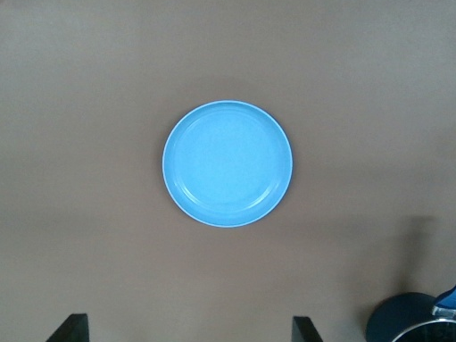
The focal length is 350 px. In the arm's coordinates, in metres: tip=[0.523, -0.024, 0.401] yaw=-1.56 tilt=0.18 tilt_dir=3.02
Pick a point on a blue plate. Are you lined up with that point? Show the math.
Blue plate: at (227, 157)
Where the gripper would land: (213, 163)
Offset right in the image ≈ 0.022 m
Offset up in the image ≈ 0.009 m
Image right, in the arm's axes = (cos(yaw), sin(yaw)) = (cos(-1.56), sin(-1.56)) = (0.011, -1.000)
Image up, in the arm's axes = (-sin(yaw), cos(yaw)) = (1.000, 0.011)
Move = offset right × image right + offset up × image up = 0.022 × (0.011, -1.000) + 0.009 × (1.000, 0.011) = (0.009, -0.022) m
Target = tip + move = (0.523, -0.024) + (0.009, -0.022) = (0.532, -0.046) m
Length of the move = √(0.009² + (-0.022)²) = 0.024 m
Lined up (within 0.02 m)? 0.024 ≥ 0.02, so no
